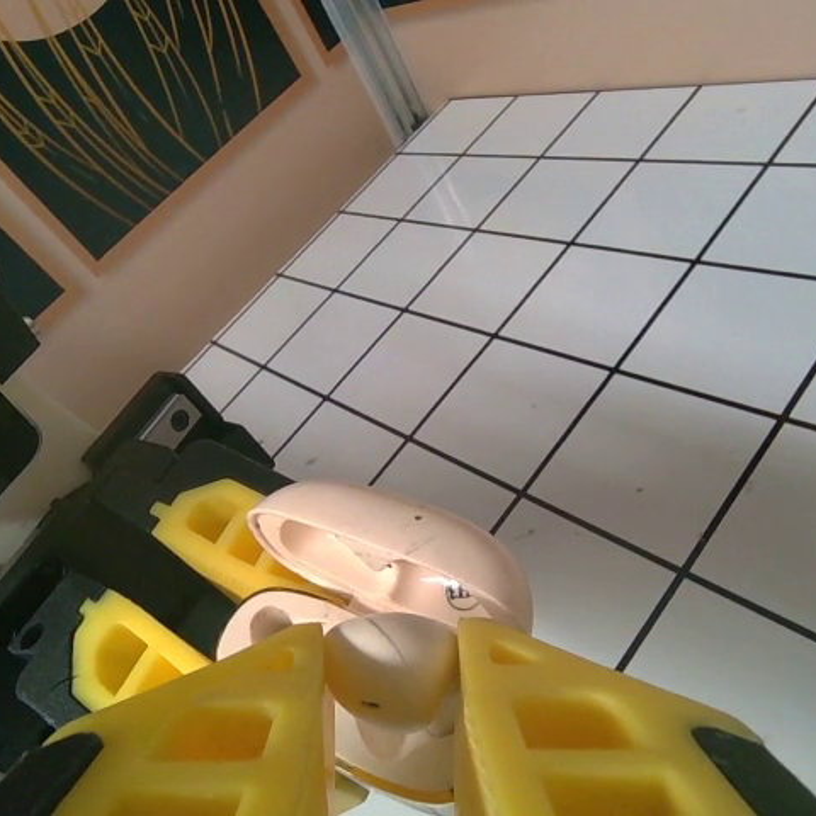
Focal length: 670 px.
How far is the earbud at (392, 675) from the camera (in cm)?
9.1
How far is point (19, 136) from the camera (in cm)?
59.8
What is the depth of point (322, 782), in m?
0.07
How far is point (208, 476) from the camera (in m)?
0.15
